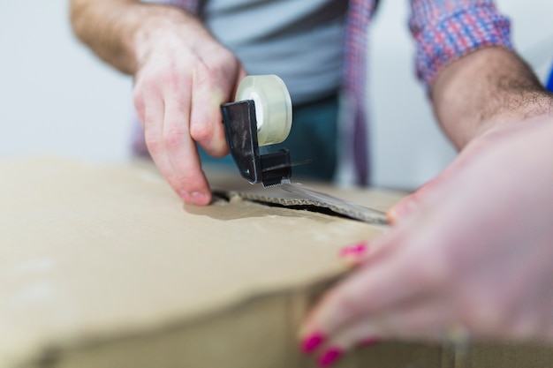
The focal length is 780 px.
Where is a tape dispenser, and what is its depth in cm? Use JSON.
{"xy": [260, 129], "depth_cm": 43.6}
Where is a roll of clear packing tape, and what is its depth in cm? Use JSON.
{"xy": [268, 107], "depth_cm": 43.2}
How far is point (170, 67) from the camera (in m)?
0.49
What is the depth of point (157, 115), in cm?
49.3
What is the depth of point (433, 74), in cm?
62.2
